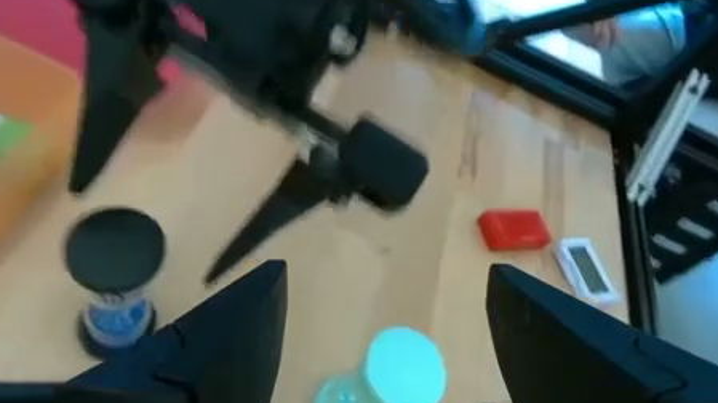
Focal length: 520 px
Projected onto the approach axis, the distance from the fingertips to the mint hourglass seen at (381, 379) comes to 11 centimetres.
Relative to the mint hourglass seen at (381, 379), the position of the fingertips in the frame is higher.
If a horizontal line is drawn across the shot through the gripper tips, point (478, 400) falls below it.
